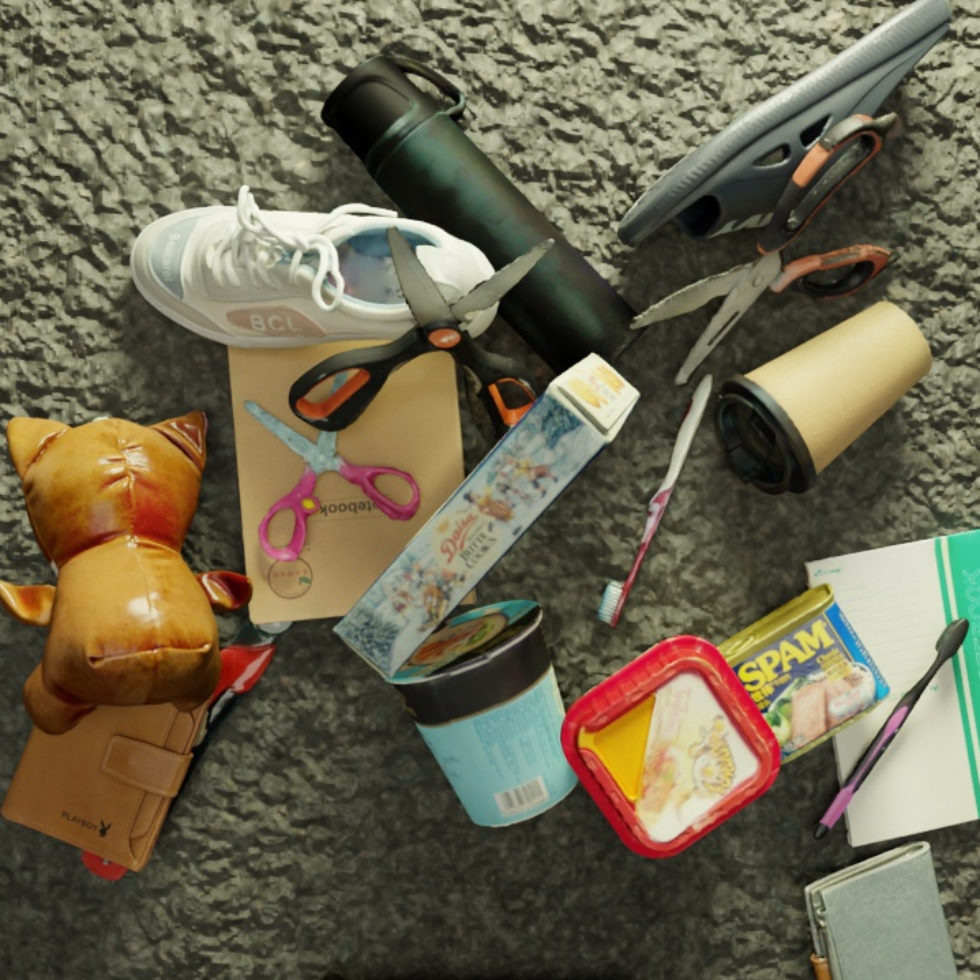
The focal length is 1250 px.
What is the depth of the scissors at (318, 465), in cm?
81.7
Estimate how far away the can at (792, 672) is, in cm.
85.6
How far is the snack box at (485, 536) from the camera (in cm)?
72.9
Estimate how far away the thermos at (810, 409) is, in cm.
84.7
